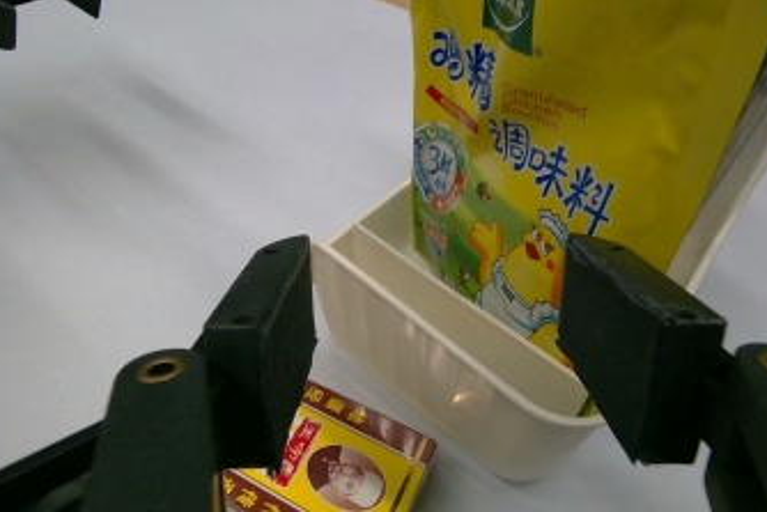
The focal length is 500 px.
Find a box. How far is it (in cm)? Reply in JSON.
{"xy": [487, 386], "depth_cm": 15.8}
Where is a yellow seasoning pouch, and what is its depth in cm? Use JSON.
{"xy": [589, 60], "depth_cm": 13.5}
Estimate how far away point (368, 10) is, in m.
0.547
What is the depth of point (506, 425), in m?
0.168
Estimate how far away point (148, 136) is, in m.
0.386
